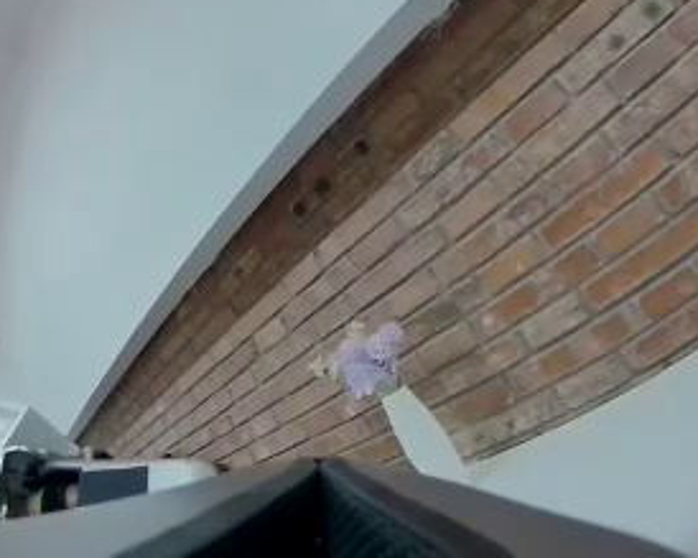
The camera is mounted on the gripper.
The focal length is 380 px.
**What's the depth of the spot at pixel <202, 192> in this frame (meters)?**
Its depth is about 0.802 m.

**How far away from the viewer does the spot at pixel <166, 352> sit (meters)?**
1.197 m, roughly.

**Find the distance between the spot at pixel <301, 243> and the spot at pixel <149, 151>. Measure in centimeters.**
47.9 cm or so.

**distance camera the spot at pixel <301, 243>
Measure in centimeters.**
86.9 cm or so.

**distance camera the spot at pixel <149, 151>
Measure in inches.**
Roughly 35.1 in from the viewpoint.

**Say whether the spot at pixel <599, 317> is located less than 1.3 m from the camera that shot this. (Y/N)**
Y

